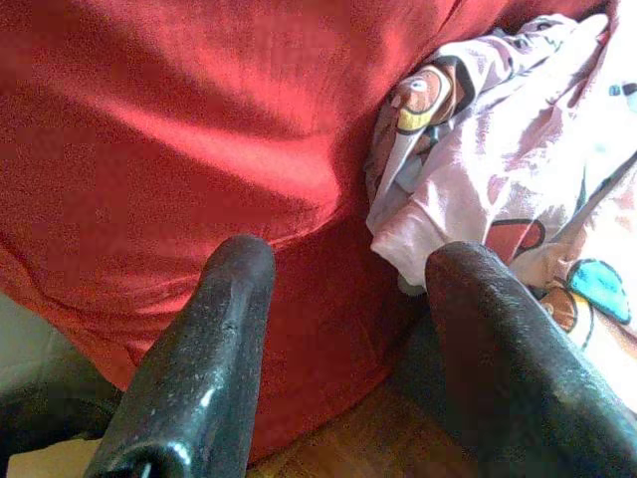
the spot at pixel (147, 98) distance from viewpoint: 14 centimeters
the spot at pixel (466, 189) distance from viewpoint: 30 centimeters
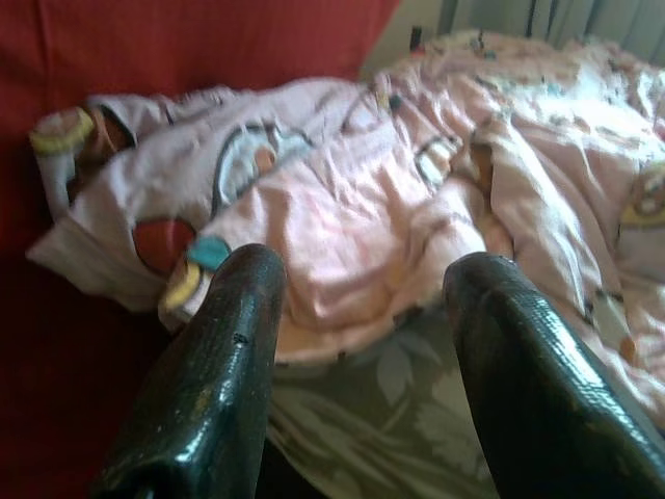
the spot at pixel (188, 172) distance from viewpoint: 41 centimeters
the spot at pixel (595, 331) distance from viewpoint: 32 centimeters
